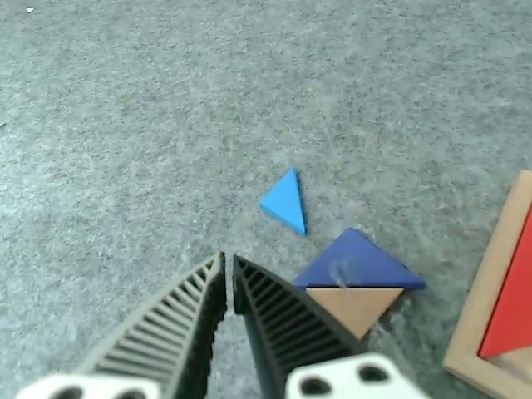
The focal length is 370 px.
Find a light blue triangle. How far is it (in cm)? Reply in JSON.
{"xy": [284, 202], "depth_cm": 22.3}
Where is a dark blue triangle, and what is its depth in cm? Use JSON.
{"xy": [357, 267], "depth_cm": 18.7}
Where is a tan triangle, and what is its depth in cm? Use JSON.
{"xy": [354, 307], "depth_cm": 17.8}
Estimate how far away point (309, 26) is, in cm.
31.8
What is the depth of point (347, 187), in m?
0.23
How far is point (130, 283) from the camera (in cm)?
21.5
